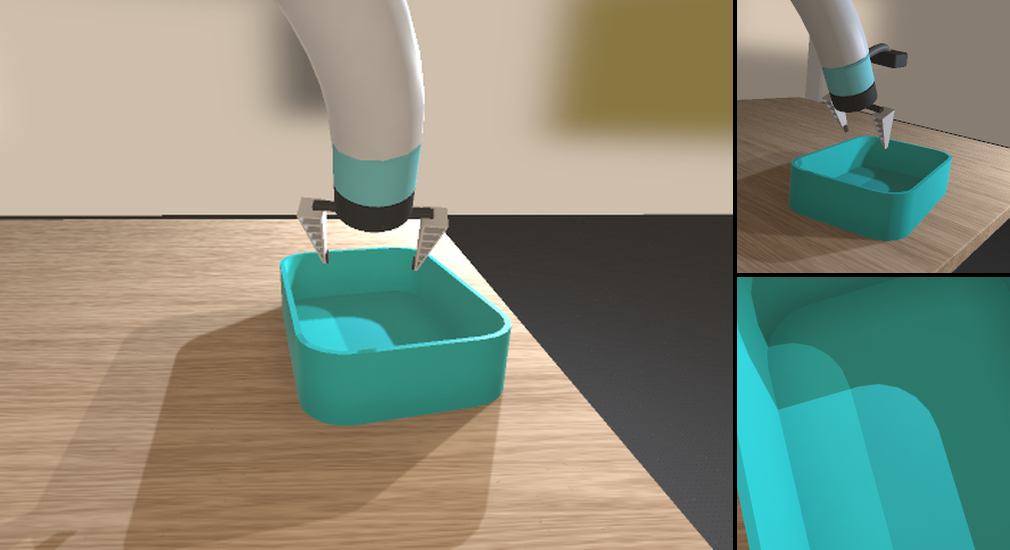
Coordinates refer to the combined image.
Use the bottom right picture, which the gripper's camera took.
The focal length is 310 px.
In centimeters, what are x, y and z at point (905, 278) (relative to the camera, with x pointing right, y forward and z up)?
(2.6, 24.7, 10.7)

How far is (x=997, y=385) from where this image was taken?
0.750 feet

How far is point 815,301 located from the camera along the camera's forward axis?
0.815 ft

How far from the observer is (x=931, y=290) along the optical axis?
243mm

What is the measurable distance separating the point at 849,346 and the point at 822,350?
2.2cm

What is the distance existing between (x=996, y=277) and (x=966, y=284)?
0.079 feet

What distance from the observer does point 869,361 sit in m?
0.241

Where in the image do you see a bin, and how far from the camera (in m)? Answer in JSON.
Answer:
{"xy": [893, 410], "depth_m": 0.234}

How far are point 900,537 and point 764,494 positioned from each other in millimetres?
100

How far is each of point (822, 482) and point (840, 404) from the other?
0.060 meters

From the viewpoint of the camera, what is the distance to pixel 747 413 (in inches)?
7.46

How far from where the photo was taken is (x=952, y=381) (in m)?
0.232

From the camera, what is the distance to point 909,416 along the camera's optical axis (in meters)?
0.232

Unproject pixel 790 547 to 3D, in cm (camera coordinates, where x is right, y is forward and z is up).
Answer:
(-5.2, 19.6, -8.4)

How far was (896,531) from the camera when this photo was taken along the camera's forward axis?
0.729 feet
